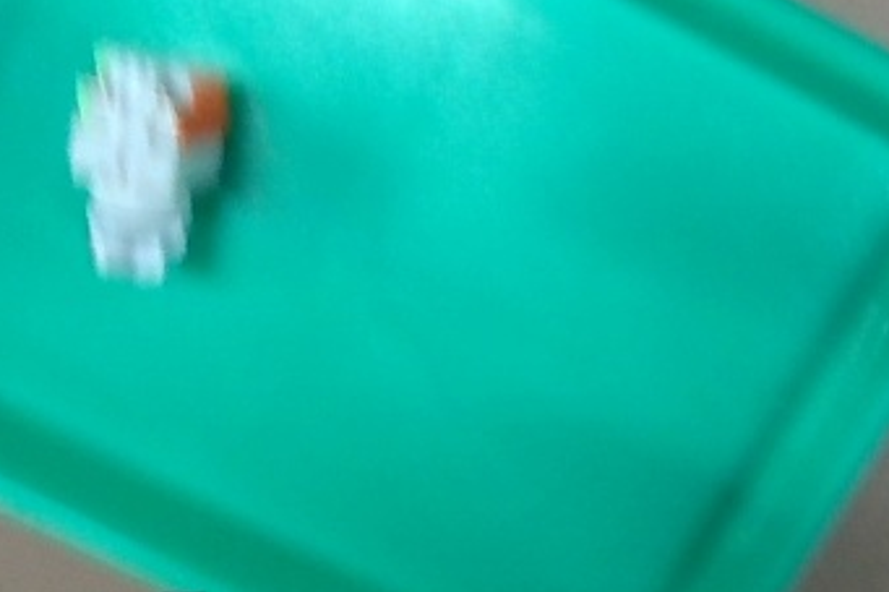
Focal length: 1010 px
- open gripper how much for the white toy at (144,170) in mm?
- 44 millimetres
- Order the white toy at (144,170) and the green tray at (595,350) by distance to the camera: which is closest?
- the white toy
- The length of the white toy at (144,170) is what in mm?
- 68 millimetres
